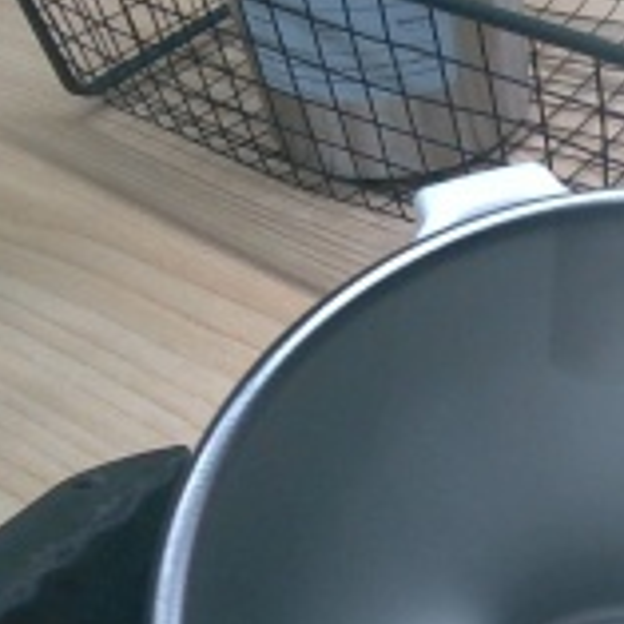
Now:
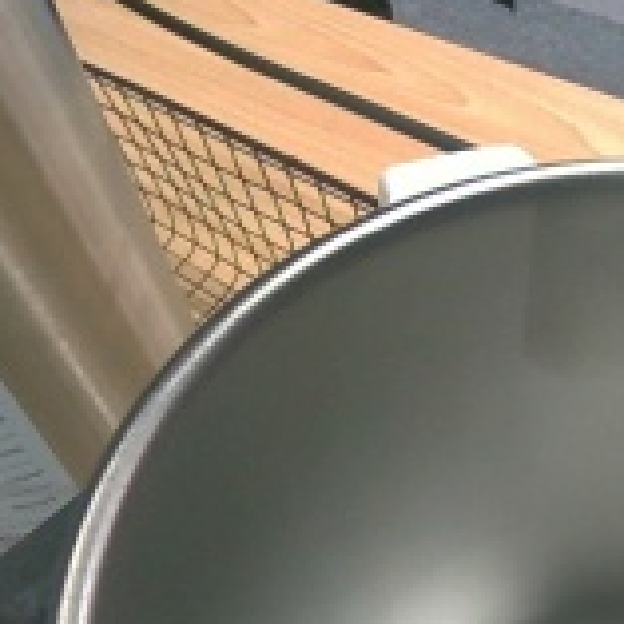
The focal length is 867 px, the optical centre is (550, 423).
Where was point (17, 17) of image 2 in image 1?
out of view
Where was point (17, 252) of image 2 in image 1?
out of view
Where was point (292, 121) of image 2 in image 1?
out of view
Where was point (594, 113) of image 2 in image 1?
out of view
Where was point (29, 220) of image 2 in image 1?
out of view
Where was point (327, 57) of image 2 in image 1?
out of view
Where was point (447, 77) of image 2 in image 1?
out of view
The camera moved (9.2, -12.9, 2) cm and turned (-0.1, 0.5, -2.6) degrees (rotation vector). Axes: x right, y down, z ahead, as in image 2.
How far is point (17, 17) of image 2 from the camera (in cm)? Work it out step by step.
In image 1: out of view, so can't triangulate
Estimated depth: about 15.6 cm
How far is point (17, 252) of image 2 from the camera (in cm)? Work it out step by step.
In image 1: out of view, so can't triangulate
Estimated depth: about 17.0 cm
